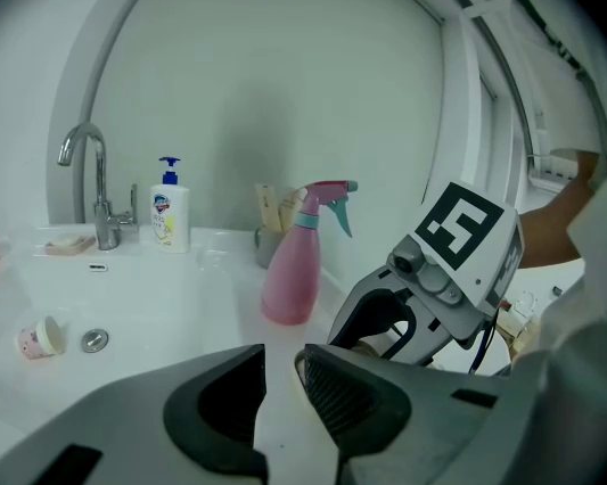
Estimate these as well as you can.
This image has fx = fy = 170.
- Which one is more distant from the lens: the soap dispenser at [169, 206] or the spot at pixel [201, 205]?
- The farther one is the spot at pixel [201, 205].
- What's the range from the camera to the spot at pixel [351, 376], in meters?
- Roughly 0.058 meters from the viewpoint.
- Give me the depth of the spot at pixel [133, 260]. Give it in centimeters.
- The camera is 26.4 centimeters from the spot at pixel [133, 260].
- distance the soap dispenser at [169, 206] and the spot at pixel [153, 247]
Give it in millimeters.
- ~122 millimeters
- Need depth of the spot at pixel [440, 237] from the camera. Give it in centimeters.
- I'd estimate 11.5 centimeters.
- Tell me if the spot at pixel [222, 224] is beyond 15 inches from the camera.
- yes
